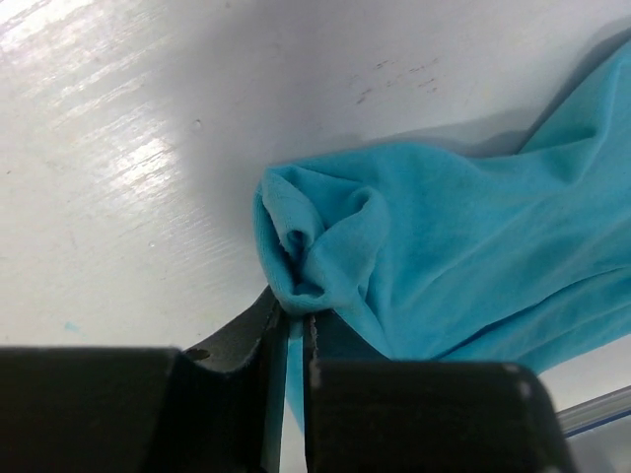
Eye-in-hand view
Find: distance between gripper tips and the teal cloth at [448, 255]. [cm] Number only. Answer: 6
